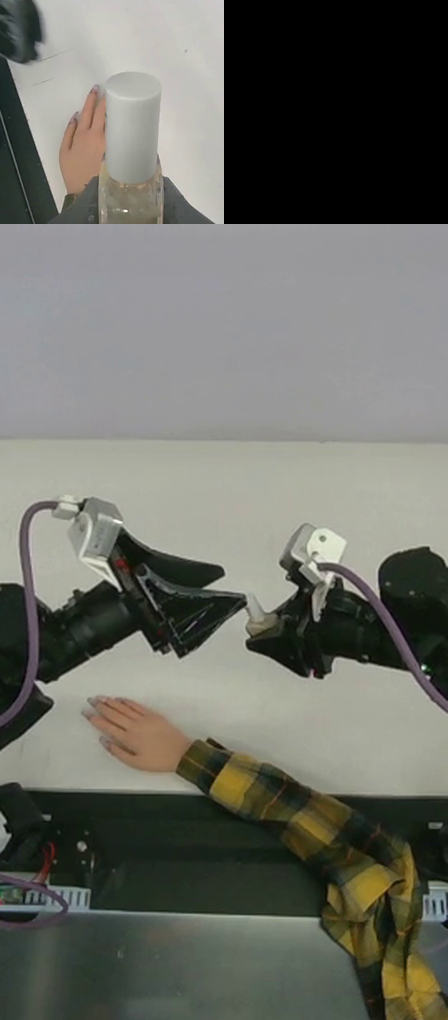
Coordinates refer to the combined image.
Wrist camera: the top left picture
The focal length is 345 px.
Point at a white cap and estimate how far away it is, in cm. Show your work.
Location: (132, 126)
Edge pixels: (132, 71), (132, 183)
Size in pixels = 183 - 71 = 112 px
Real size ≈ 3.5 cm
Distance = focal length × real size / size in pixels = 345 × 3.5 / 112 = 10.8 cm
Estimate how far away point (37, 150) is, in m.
0.501
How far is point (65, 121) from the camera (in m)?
0.516
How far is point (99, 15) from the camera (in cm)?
59.2
